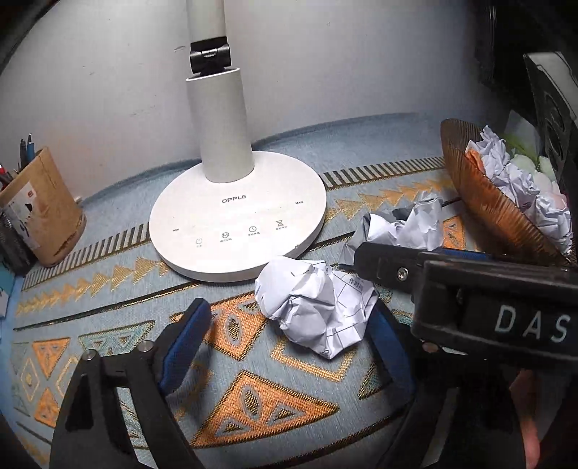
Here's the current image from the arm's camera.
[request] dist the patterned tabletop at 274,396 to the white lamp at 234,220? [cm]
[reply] roughly 12.3 centimetres
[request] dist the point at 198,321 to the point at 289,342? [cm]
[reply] roughly 5.5 centimetres
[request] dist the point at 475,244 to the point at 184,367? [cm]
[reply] roughly 25.2 centimetres
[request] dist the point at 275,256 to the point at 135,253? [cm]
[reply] roughly 13.1 centimetres
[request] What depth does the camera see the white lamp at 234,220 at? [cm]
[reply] roughly 16.4 centimetres
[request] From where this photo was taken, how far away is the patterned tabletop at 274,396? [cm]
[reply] roughly 10.0 centimetres
